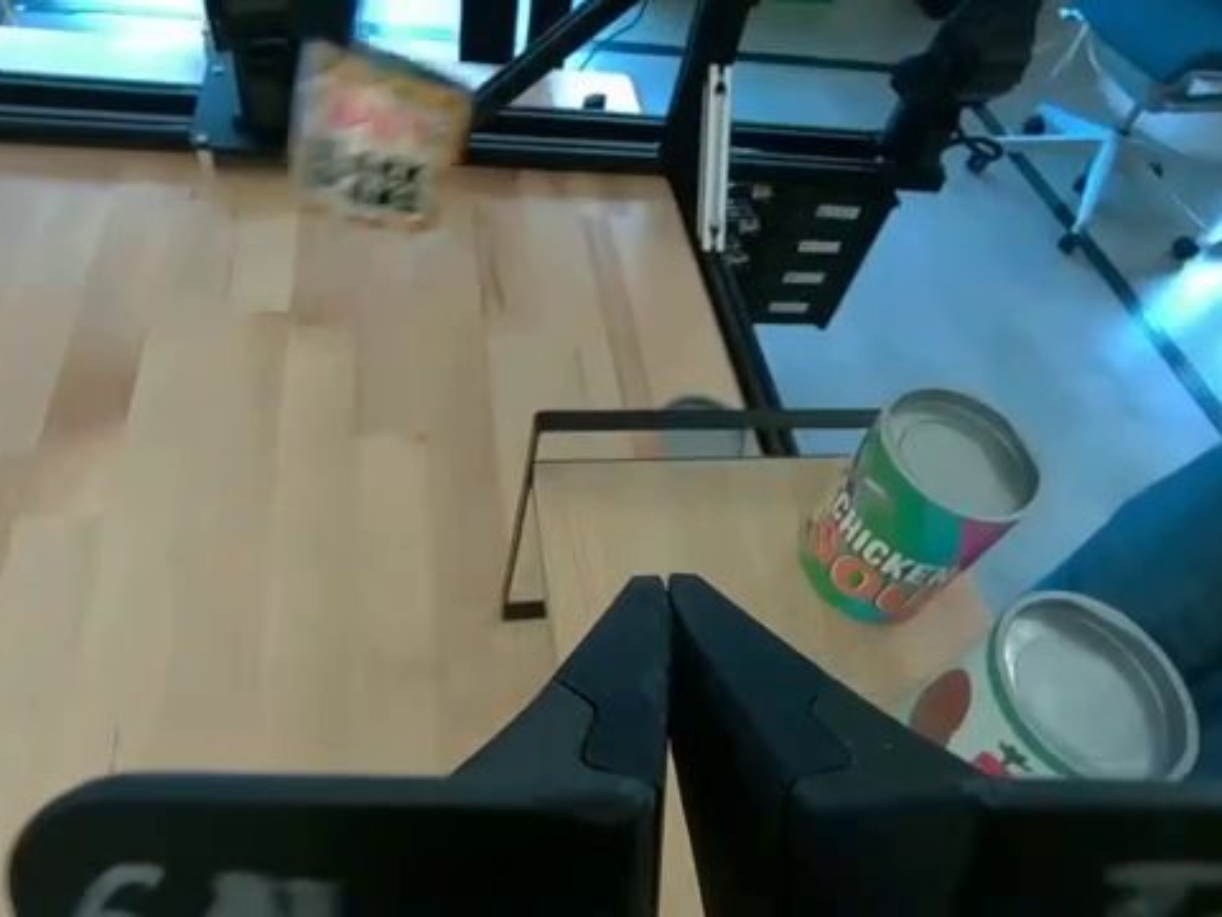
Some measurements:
What length does the green can located at (917, 510) have?
[A] 10.0 centimeters
[B] 6.3 centimeters

[A]

what's the real distance the white-topped can located at (1083, 694) to the shelf located at (647, 520)
[A] 46.8 centimeters
[B] 76.9 centimeters
[C] 17.3 centimeters
[D] 28.4 centimeters

[C]

Nearer to camera: the shelf located at (647, 520), or the green can located at (917, 510)?
[A] the green can
[B] the shelf

[A]

